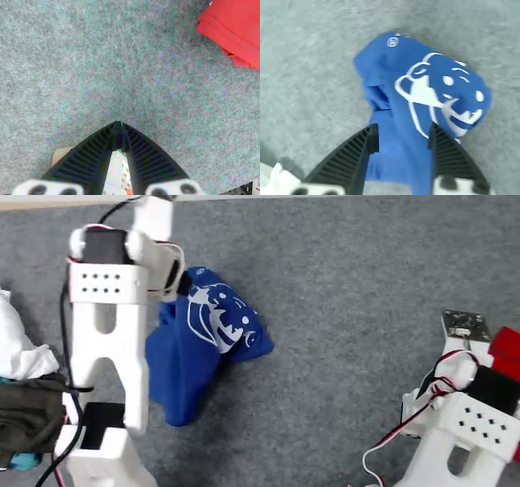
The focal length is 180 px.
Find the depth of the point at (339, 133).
0.268 m

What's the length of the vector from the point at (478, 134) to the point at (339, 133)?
0.194 m

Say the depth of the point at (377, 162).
0.248 m

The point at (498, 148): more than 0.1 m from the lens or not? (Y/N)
Y

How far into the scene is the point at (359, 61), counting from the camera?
0.237 m

